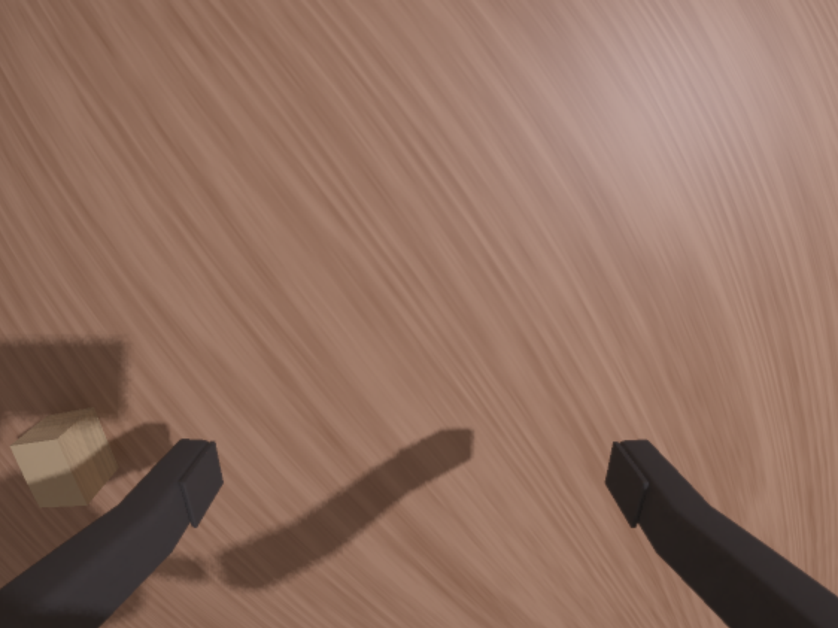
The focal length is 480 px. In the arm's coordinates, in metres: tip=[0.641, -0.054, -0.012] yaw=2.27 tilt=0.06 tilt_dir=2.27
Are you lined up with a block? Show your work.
Block: pixel (66, 458)
Spot straight below the gripper: (405, 389)
Error right in the image ≈ -0.121 m
Error up in the image ≈ -0.015 m
Image right, in the arm's axes = (cos(yaw), sin(yaw)) = (cos(2.27), sin(2.27)) = (-0.644, 0.765)
Image up, in the arm's axes = (-sin(yaw), cos(yaw)) = (-0.765, -0.644)
Move = error right · image right + error up · image up = -0.121 · (-0.644, 0.765) + (-0.015) · (-0.765, -0.644) = (0.089, -0.083) m
New position = tip + move = (0.641, -0.054) + (0.089, -0.083) = (0.730, -0.137) m
Length of the move = √(0.089² + (-0.083)²) = 0.122 m
Lined up (within 0.02 m)? 0.122 ≥ 0.02, so no
